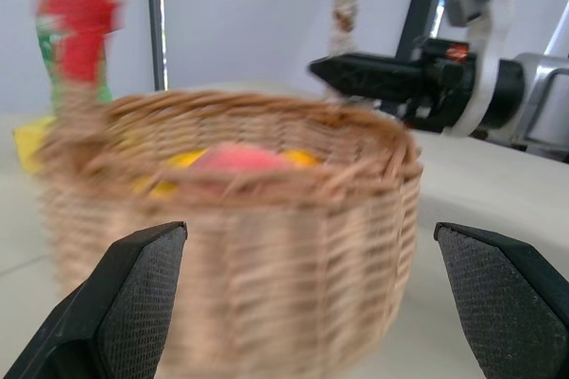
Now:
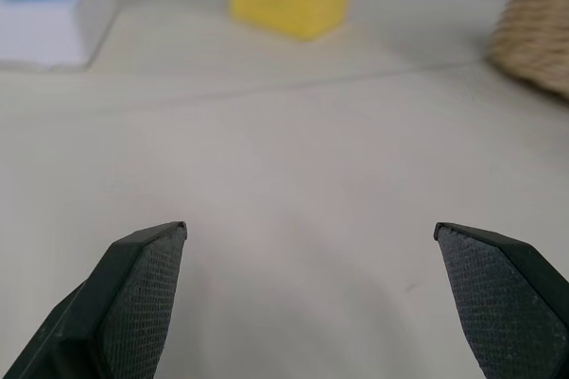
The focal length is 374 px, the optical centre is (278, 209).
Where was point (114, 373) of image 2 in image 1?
on the gripper
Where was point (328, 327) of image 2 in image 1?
out of view
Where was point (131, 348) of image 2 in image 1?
on the gripper
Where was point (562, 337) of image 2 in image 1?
on the gripper
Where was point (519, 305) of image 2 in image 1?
on the gripper
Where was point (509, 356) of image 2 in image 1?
on the gripper
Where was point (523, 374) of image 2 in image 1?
on the gripper
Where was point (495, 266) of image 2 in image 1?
on the gripper
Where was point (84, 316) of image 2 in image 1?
on the gripper
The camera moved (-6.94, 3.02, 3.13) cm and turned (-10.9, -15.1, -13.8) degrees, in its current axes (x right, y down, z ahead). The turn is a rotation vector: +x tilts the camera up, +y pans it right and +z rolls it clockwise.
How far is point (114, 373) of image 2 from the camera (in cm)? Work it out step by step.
Same point in image 1: it moves with the camera, so can't triangulate
Estimated depth: about 6.2 cm
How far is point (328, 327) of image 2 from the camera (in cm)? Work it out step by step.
Same point in image 1: out of view, so can't triangulate
Estimated depth: about 14.0 cm
